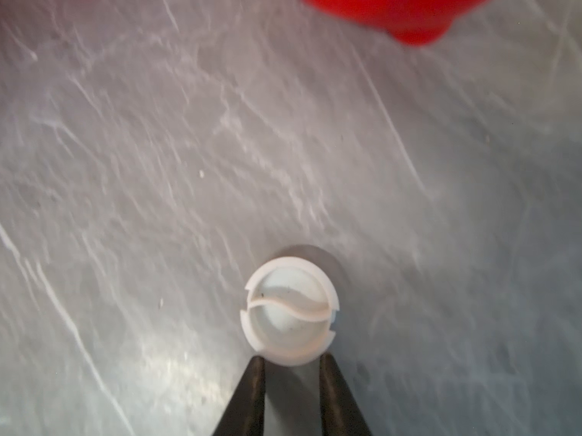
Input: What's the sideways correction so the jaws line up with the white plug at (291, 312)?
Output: 1 mm to the left
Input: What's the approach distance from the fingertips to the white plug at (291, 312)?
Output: 9 mm
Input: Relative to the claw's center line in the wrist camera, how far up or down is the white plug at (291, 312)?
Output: 18 mm up
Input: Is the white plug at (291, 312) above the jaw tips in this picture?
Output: yes
